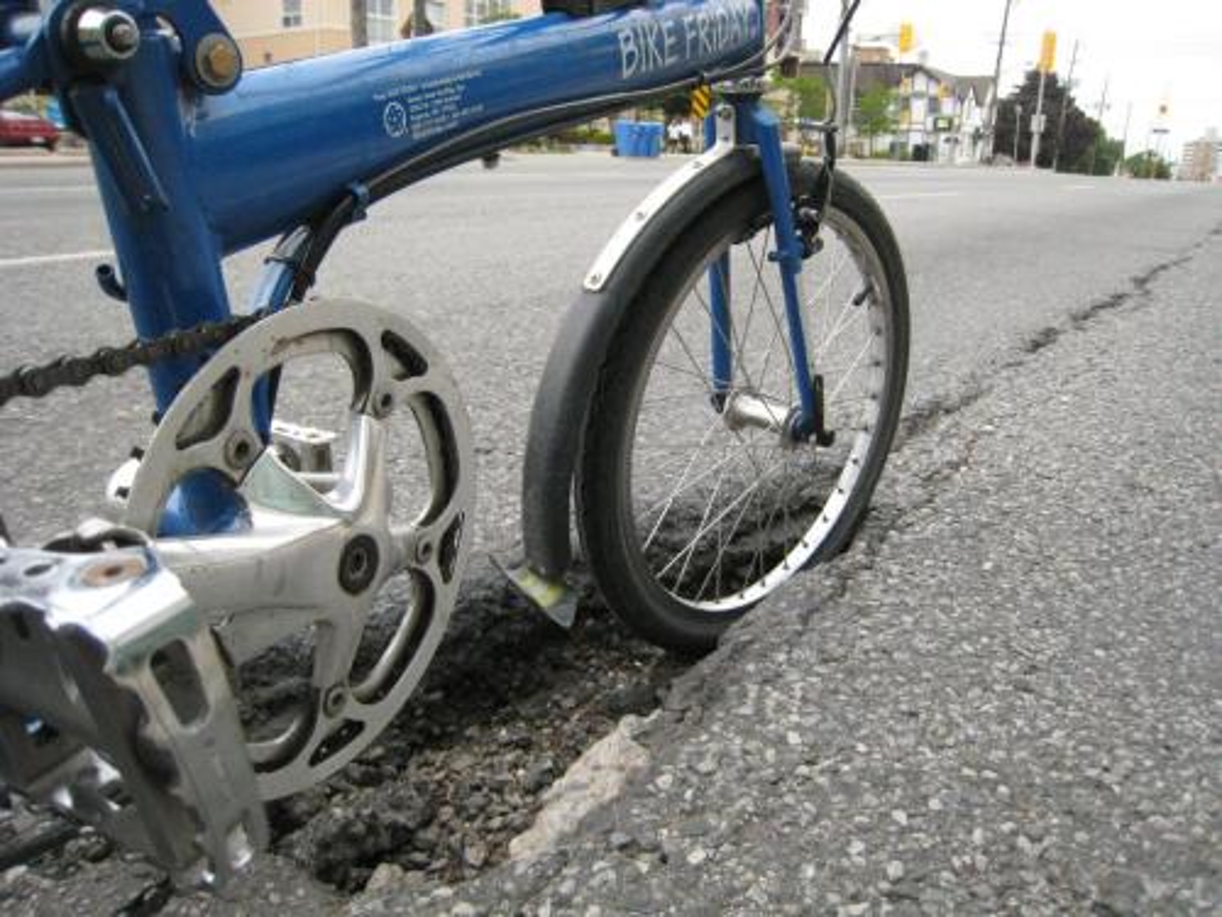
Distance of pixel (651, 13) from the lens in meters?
1.43 m

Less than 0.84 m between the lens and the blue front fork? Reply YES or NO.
NO

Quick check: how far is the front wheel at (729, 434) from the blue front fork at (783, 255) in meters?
0.17 m

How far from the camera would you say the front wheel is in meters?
1.50 m

